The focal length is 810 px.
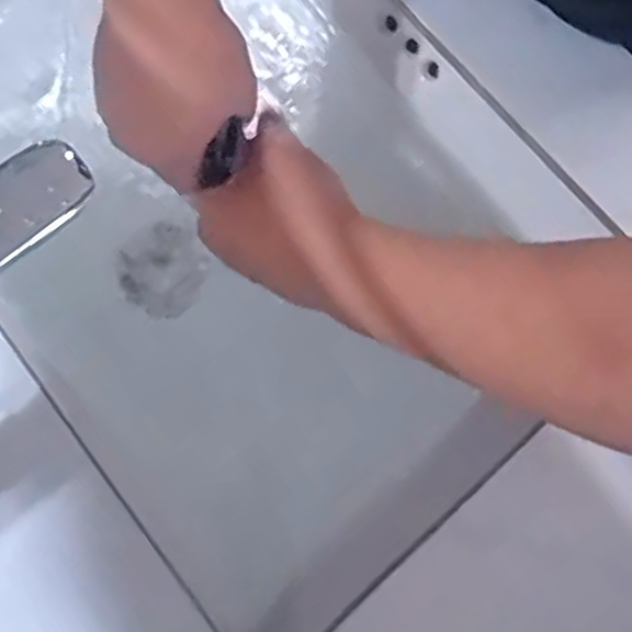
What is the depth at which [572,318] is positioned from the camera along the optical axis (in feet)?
0.979

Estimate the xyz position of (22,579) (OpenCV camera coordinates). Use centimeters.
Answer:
(-14.0, 12.2, 41.5)

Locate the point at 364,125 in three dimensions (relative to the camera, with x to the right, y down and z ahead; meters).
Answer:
(0.033, -0.130, 0.538)

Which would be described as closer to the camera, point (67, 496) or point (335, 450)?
point (67, 496)

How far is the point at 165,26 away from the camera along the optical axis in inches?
14.58

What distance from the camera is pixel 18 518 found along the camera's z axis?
16.34 inches

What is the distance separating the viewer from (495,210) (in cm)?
51.7

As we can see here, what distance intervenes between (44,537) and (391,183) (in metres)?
0.289

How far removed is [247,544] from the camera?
1.625ft

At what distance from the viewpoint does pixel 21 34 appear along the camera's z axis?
20.95 inches

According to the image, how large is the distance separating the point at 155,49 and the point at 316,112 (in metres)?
0.190

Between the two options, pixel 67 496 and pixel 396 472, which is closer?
pixel 67 496

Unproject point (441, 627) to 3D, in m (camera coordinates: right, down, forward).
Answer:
(0.064, 0.155, 0.455)

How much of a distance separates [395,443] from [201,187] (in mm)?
201

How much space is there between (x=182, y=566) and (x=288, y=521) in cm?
6.3

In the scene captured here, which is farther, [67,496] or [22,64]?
[22,64]

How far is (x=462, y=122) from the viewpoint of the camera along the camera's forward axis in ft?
1.708

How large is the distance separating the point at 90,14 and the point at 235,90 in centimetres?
21.5

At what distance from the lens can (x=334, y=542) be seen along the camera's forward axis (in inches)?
19.10

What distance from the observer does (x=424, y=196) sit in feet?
1.734

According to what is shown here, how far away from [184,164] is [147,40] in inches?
2.69
